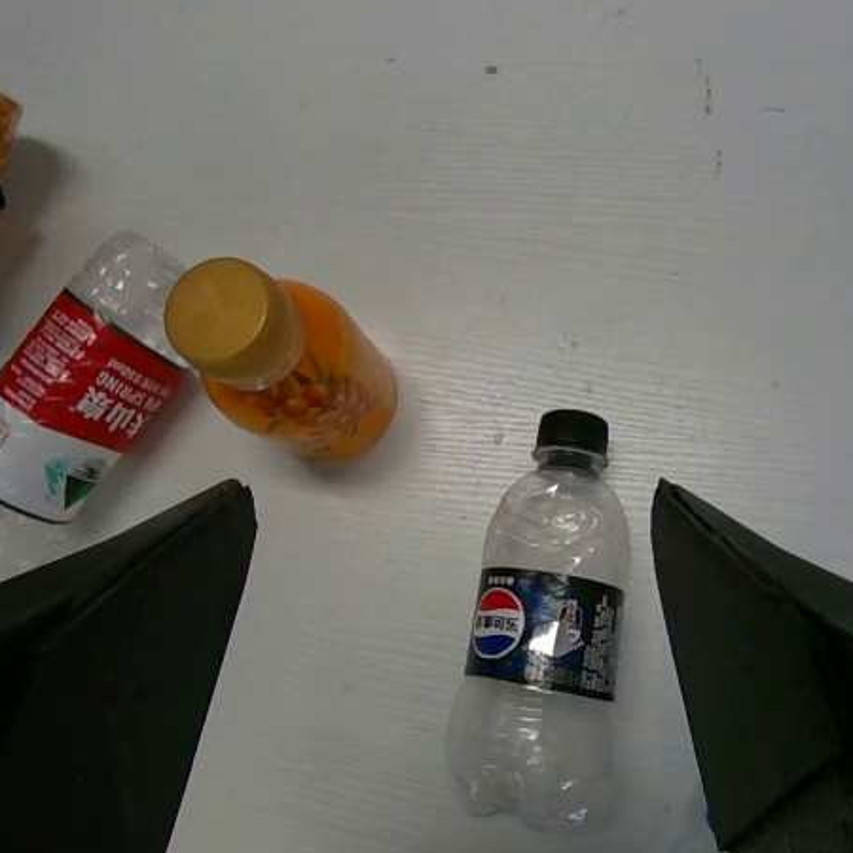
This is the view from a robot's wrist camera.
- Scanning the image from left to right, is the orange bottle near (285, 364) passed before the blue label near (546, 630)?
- yes
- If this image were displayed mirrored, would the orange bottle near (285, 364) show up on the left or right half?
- right
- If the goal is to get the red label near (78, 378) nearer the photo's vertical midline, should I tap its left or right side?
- left
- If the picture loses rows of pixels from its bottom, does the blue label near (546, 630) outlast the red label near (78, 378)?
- no
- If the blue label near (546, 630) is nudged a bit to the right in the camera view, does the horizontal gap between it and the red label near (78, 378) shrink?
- no
